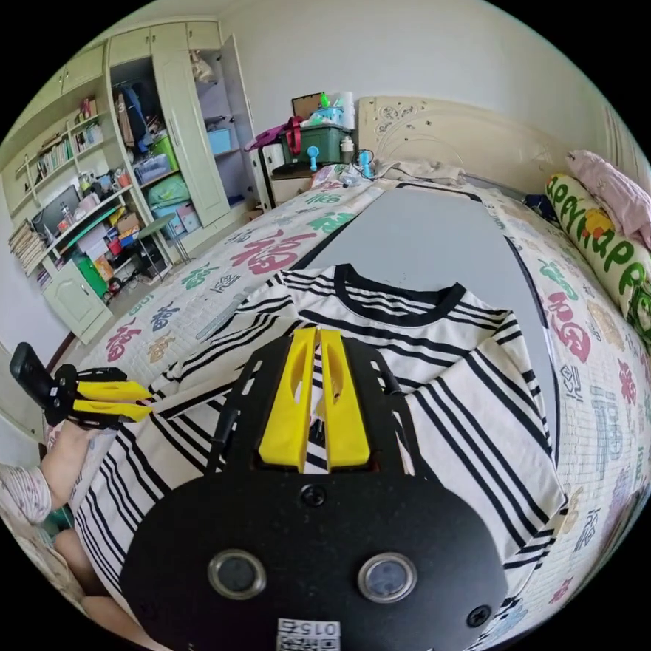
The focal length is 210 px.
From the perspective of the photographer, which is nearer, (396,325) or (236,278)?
(396,325)

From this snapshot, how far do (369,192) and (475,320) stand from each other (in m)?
1.085

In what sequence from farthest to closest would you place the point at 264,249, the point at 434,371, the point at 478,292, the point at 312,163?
the point at 312,163 > the point at 264,249 > the point at 478,292 > the point at 434,371

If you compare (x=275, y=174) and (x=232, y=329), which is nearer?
(x=232, y=329)

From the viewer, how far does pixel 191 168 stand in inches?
73.80

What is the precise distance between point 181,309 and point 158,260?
7.666 ft

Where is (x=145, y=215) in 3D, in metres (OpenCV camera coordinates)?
(-2.127, -1.360, 1.696)

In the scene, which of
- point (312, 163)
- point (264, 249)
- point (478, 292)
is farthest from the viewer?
point (312, 163)

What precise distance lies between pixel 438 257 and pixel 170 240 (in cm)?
299.6

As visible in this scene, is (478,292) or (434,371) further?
(478,292)

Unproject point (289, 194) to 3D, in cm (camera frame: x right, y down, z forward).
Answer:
(-35.9, -136.5, 190.5)

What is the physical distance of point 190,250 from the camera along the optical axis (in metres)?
2.427

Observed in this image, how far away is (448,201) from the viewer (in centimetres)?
97.4

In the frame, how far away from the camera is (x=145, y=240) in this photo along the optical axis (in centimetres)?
179.1

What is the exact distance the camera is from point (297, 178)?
1.730m

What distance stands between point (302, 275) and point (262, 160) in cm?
232.8

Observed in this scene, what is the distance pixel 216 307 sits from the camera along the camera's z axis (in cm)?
48.9

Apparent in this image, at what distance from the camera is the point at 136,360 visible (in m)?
0.414

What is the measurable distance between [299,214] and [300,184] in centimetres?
116.5

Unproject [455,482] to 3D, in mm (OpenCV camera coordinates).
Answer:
(177, 203, 195)

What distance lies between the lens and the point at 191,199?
2.120 metres

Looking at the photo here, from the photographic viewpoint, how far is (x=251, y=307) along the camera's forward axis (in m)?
0.441

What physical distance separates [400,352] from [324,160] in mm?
2269
